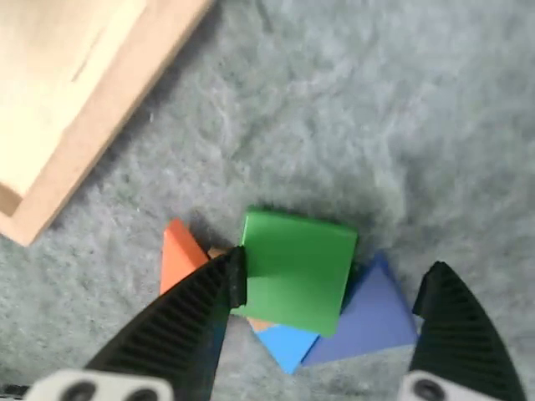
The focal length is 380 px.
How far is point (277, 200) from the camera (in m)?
0.119
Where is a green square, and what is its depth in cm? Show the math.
Location: (298, 271)
Edges: (246, 263), (346, 283)
Size in the image = sqrt((346 - 246)^2 + (283 - 263)^2) = 102 px
Real size ≈ 3.3 cm
Depth = focal length * real size / size in the image = 380 * 3.3 / 102 = 12.3 cm
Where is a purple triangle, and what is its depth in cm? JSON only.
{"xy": [372, 322], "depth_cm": 13.3}
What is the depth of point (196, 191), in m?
0.122
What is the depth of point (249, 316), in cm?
13.4
